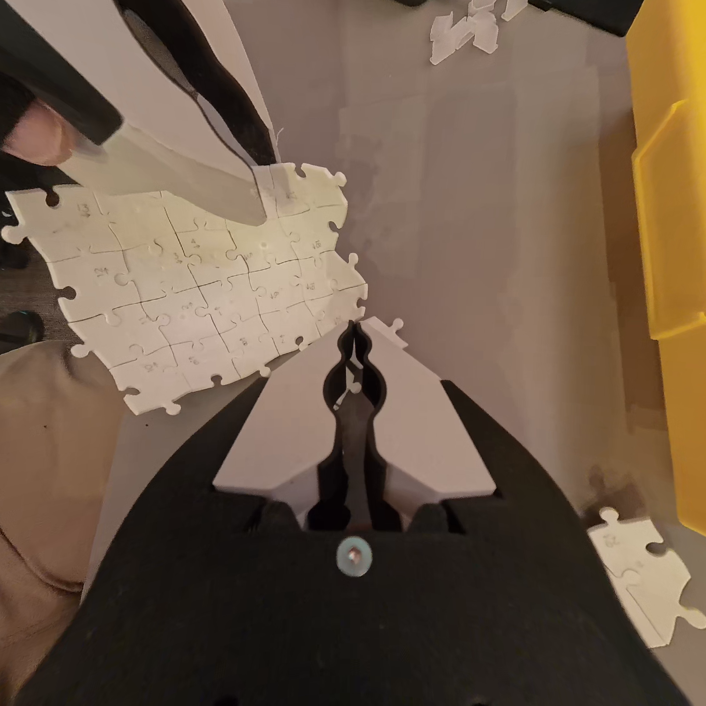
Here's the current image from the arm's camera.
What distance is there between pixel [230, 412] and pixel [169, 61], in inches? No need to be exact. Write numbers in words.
Five inches
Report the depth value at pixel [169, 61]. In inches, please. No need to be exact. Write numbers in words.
Four inches
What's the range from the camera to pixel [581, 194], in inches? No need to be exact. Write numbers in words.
Six inches
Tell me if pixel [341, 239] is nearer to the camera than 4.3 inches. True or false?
False
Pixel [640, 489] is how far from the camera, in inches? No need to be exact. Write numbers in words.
Five inches
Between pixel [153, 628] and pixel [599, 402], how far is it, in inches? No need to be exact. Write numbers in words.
Six inches
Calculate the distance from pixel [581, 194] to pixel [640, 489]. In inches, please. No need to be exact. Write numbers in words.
Six inches
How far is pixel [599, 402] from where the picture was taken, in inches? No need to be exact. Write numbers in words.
Five inches
